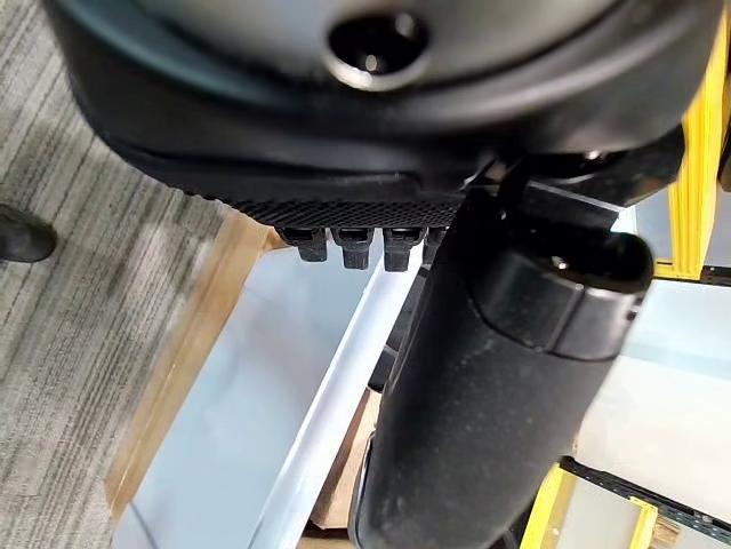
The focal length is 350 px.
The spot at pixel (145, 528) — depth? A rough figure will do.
approximately 39 centimeters

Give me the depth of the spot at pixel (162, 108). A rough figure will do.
approximately 5 centimeters

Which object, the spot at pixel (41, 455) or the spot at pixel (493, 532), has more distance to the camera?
the spot at pixel (41, 455)

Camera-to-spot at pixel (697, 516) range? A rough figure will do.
approximately 127 centimeters

